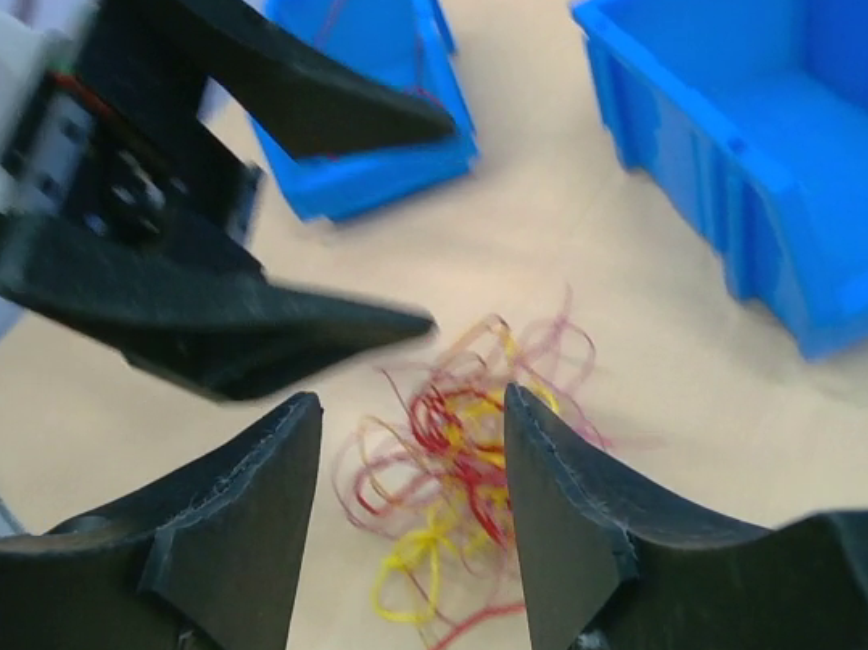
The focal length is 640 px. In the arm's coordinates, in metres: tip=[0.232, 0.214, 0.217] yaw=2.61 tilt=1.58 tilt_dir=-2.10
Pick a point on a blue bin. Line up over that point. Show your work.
Blue bin: at (768, 66)
Where the gripper would land: (587, 624)
Offset right in the image ≈ 0.185 m
Offset up in the image ≈ 0.333 m
Image right, in the arm's axes = (cos(yaw), sin(yaw)) = (cos(2.61), sin(2.61)) = (-0.862, 0.507)
Image up, in the arm's axes = (-sin(yaw), cos(yaw)) = (-0.507, -0.862)
Move = offset right × image right + offset up × image up = 0.185 × (-0.862, 0.507) + 0.333 × (-0.507, -0.862) = (-0.328, -0.193) m
New position = tip + move = (0.232, 0.214) + (-0.328, -0.193) = (-0.096, 0.021) m
Distance to move = √((-0.328)² + (-0.193)²) = 0.381 m
Lined up before moving (within 0.02 m)? 0.381 ≥ 0.02, so no
